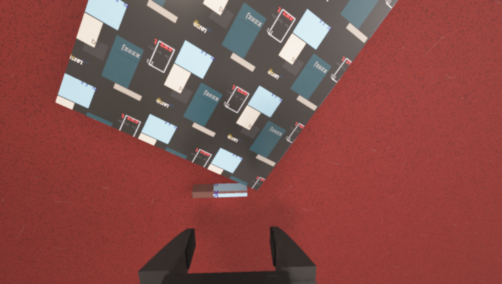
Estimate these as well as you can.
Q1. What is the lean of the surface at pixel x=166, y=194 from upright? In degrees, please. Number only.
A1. 90

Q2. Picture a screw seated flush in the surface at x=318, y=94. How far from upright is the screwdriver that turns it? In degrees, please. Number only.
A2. 0

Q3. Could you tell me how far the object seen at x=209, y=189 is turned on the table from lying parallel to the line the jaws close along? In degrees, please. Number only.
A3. 3

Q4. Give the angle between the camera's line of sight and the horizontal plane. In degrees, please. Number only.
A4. 63

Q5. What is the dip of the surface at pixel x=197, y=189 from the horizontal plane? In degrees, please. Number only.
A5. 88

